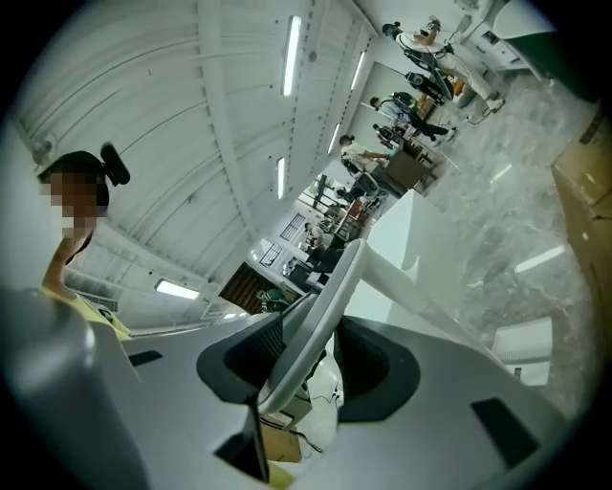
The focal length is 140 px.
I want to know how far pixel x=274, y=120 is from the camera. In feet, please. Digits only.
7.2
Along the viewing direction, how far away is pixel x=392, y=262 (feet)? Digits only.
2.7
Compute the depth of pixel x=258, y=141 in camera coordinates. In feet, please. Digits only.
7.3
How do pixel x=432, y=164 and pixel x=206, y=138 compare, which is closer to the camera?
pixel x=206, y=138
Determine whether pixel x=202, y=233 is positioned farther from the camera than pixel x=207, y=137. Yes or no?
Yes.
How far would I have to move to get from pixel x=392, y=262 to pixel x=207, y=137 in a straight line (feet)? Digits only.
7.9
